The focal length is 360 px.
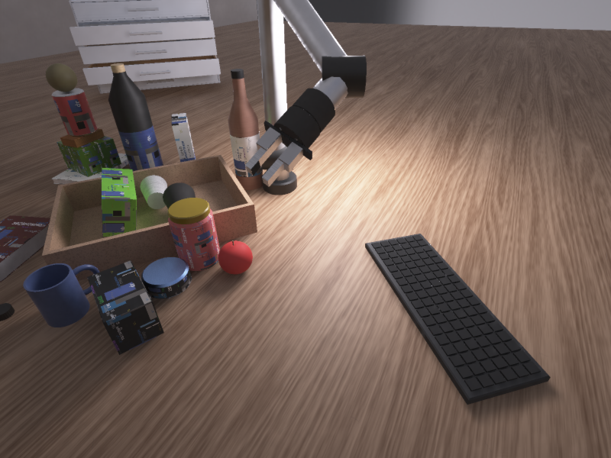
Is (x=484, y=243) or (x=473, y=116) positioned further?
(x=473, y=116)

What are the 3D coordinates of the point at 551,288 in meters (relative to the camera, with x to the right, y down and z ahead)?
(0.452, 0.110, 0.656)

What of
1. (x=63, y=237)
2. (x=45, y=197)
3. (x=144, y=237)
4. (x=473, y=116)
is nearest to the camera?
(x=144, y=237)

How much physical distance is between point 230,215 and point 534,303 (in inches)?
23.67

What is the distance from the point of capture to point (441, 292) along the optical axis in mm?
630

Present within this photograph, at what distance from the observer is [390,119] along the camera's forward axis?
4.760 ft

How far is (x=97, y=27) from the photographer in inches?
61.62

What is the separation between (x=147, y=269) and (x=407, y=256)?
503mm

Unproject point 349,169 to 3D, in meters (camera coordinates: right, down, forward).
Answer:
(0.133, -0.181, 1.082)

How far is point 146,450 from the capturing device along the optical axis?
442 mm

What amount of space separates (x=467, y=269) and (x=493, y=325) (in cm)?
15.4

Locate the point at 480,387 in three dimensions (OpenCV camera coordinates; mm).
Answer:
(236, 215, 484)

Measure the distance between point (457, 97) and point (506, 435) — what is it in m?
1.598

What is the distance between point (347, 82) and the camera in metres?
0.642

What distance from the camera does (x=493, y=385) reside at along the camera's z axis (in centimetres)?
48.9

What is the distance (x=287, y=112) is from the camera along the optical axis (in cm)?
61.6

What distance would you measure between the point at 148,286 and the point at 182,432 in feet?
0.874

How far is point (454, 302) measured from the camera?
0.610 metres

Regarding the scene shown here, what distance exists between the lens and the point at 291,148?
61.2 centimetres

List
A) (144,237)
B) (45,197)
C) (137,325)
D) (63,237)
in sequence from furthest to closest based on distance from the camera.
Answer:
1. (45,197)
2. (63,237)
3. (144,237)
4. (137,325)

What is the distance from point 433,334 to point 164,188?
705 mm

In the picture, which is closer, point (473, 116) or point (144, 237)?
point (144, 237)
